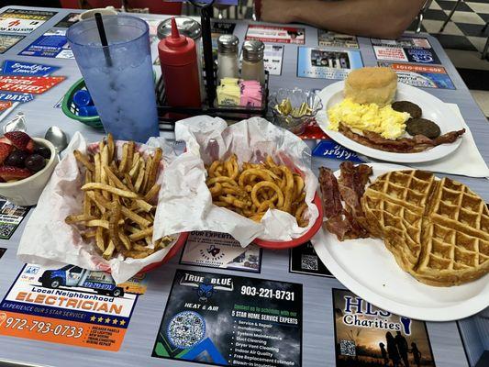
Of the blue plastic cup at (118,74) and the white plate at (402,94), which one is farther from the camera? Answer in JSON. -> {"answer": "white plate"}
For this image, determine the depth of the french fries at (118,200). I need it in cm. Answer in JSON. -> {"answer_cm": 61.1}
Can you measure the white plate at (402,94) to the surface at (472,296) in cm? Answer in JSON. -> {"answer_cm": 45.4}
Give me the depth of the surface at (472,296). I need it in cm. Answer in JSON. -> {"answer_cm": 57.7}
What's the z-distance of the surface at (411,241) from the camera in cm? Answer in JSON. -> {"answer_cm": 61.5}
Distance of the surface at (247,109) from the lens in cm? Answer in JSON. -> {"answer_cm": 78.6}
